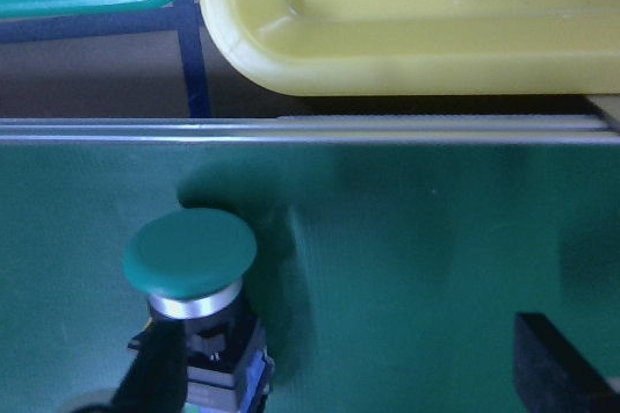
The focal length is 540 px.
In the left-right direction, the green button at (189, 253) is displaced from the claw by 5 centimetres to the left.
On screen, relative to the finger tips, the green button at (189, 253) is higher.
